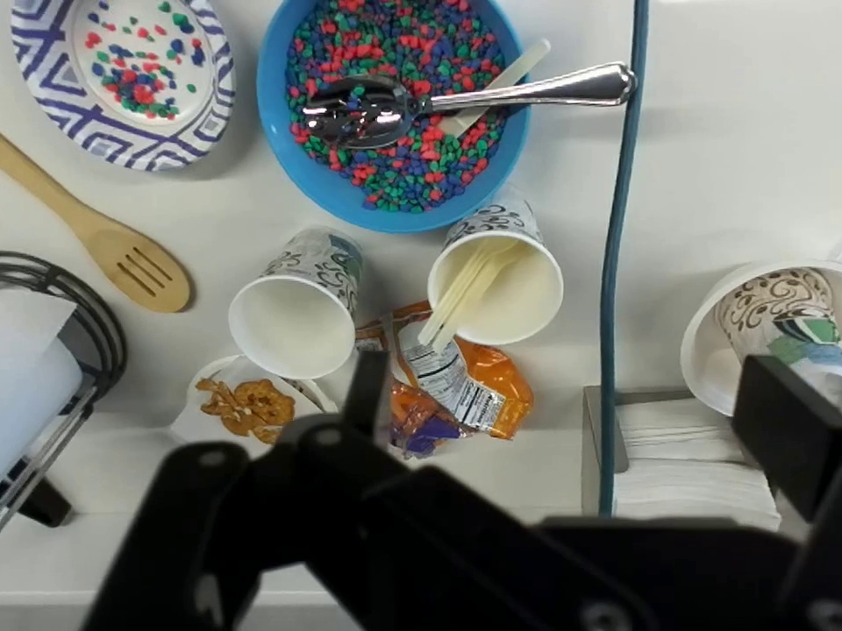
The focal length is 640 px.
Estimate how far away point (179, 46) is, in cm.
44.4
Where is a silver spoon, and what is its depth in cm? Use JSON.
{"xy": [360, 119], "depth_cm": 42.3}
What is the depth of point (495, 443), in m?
0.655
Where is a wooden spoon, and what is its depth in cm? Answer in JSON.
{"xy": [138, 264], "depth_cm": 56.1}
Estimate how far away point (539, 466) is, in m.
0.670
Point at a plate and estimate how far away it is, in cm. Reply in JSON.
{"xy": [125, 62], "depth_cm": 45.3}
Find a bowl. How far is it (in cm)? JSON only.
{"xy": [320, 182], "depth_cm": 45.8}
